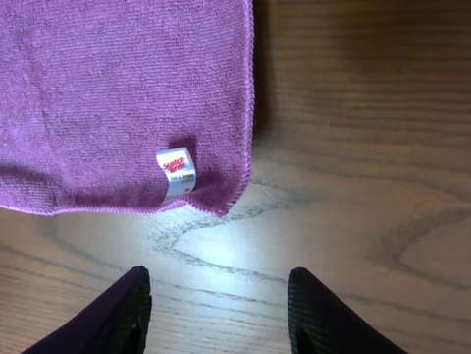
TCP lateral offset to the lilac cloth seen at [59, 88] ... Left: 10 centimeters.
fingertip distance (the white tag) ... 11 centimeters.
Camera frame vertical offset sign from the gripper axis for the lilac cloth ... Up.
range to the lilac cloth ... 20 centimeters.
